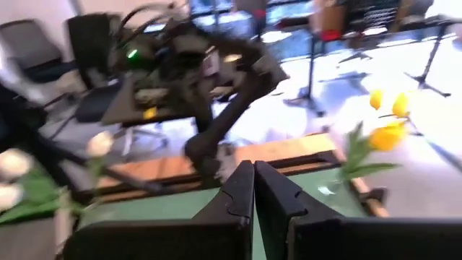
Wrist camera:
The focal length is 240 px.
Prompt: Would a gripper entering from the left border of the photo reach the yellow tag at pixel (149, 113) sooner than one entering from the right border?
1. no
2. yes
Response: 2.

Prompt: Suppose the yellow tag at pixel (149, 113) gets flicked horizontally so it crosses the whole picture before leaving. Does it go left or right?
1. left
2. right
Response: 2.

